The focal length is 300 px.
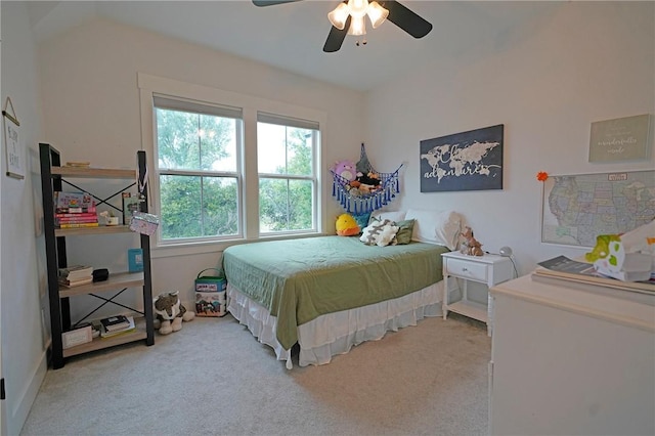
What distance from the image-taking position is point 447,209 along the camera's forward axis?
329 centimetres

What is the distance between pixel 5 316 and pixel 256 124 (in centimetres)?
255

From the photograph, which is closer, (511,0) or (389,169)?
(511,0)

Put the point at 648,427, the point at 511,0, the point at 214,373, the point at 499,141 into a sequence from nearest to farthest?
1. the point at 648,427
2. the point at 214,373
3. the point at 511,0
4. the point at 499,141

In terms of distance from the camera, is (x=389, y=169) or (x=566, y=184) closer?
(x=566, y=184)

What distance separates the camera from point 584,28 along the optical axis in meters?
2.28

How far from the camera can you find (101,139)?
2.58 meters

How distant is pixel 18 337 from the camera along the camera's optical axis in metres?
1.59

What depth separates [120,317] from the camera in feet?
7.75

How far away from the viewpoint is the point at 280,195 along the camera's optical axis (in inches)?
145

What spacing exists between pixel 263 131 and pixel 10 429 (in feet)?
9.78

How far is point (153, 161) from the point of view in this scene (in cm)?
280

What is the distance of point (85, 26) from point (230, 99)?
1.24m

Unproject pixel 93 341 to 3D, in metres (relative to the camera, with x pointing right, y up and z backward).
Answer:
(-1.71, -0.90, -2.18)

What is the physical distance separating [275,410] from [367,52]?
3.24 meters

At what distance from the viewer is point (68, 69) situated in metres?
2.41

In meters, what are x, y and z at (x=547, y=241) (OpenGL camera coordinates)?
(1.87, -0.20, -2.54)

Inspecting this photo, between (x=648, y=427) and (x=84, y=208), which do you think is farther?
(x=84, y=208)

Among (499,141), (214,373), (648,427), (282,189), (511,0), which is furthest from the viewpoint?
(282,189)

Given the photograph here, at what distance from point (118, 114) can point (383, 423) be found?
3106 mm

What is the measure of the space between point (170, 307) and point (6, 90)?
1794 millimetres

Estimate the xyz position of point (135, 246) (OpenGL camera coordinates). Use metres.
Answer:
(-1.76, -0.26, -2.73)

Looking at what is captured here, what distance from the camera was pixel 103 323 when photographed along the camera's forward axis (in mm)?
2266
